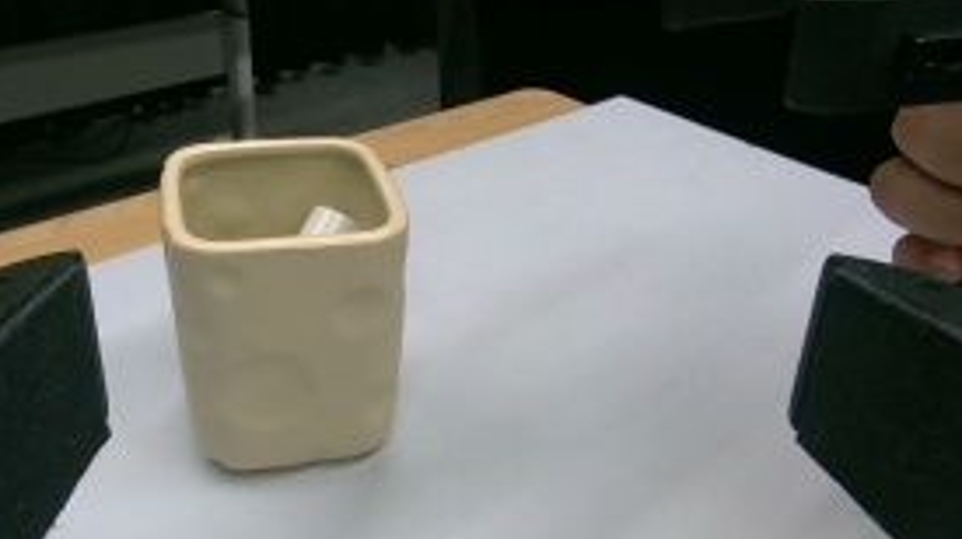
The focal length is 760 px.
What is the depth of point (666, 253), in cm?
45.9
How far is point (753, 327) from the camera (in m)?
0.399
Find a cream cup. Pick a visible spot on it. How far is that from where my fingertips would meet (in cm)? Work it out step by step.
Where the fingertips would meet: at (429, 286), depth ~ 10.8 cm
Cream cup: at (285, 302), depth ~ 25.4 cm
Ahead = object depth - fingertip depth = 25.4 - 10.8 = 14.6 cm
Right of the fingertips ~ -4.2 cm
Down from the fingertips ~ -0.1 cm
Total distance = sqrt(ahead**2 + right**2 + down**2) = sqrt(14.6**2 + (-4.2)**2 + (-0.1)**2) = 15.2 cm
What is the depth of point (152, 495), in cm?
29.7
